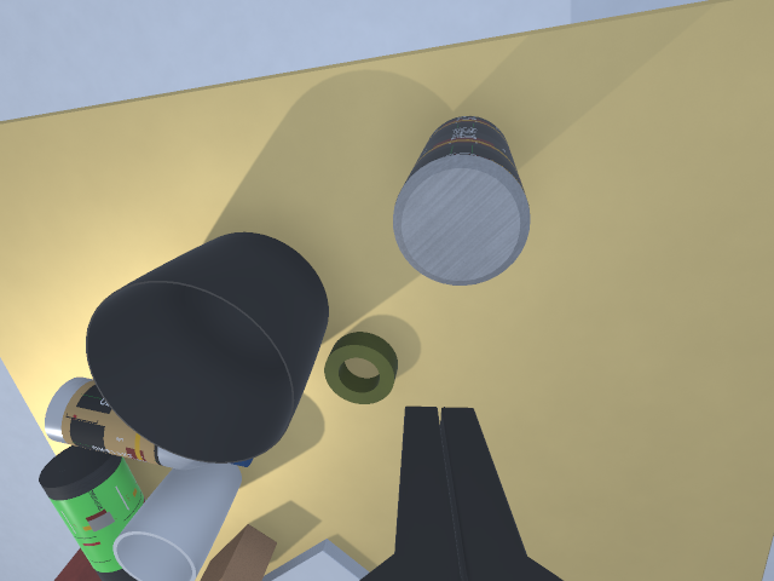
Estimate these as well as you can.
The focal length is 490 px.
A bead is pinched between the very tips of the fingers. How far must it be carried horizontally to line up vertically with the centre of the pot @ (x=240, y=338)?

roughly 184mm

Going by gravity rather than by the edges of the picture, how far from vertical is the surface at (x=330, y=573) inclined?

roughly 90°

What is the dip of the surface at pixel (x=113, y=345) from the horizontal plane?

roughly 87°

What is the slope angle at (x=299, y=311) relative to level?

roughly 86°

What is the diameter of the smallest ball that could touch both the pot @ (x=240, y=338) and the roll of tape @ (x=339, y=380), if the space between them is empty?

roughly 9mm

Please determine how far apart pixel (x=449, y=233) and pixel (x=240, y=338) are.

roughly 253mm

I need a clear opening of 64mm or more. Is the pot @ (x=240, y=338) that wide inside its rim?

yes

